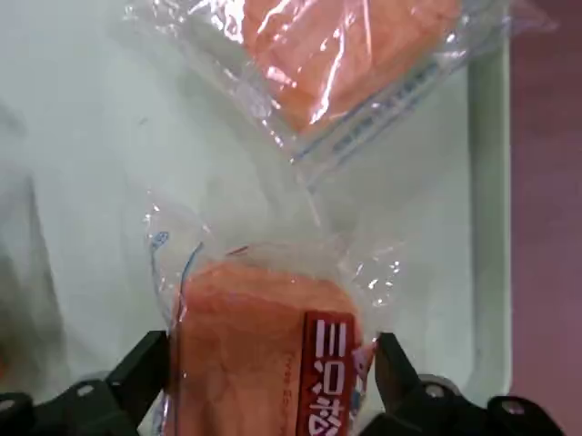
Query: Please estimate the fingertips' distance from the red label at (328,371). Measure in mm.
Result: about 35 millimetres
